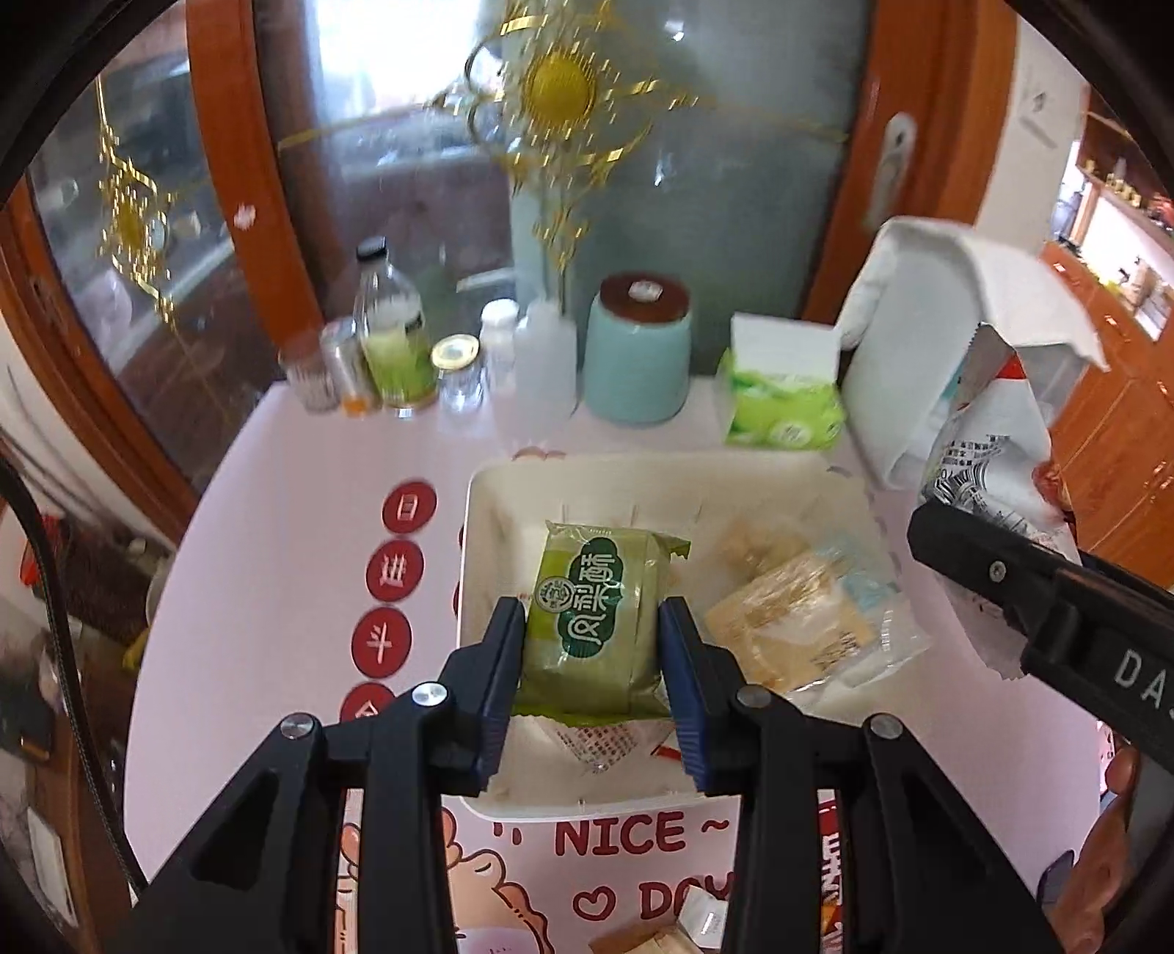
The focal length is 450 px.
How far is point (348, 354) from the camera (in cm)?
40.8
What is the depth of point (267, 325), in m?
0.435
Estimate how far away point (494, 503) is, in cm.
34.6
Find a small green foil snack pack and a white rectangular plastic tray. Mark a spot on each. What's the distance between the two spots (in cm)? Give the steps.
Small green foil snack pack: at (588, 654), depth ≈ 11.3 cm
White rectangular plastic tray: at (682, 494), depth ≈ 36.6 cm
Difference in the image plane ≈ 9.1 cm
Depth difference = 36.6 - 11.3 = 25.3 cm
Straight-line distance = sqrt(difference in the image plane^2 + depth difference^2) = sqrt(9.1^2 + 25.3^2) = 26.9 cm
